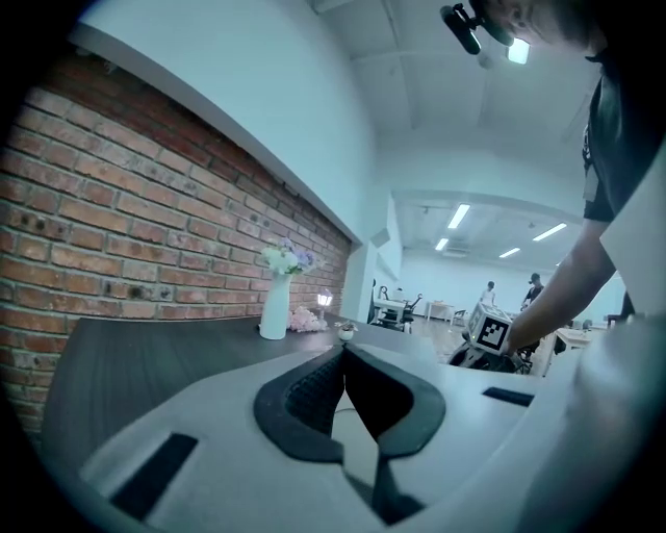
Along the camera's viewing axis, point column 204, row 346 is 32.0 centimeters out.
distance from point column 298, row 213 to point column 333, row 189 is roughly 28.1 centimeters
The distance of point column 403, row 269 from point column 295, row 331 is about 566.7 centimeters.
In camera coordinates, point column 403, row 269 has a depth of 561.4 centimeters.
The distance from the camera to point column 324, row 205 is 90.3 centimeters.
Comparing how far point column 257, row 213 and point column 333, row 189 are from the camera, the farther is point column 333, row 189.
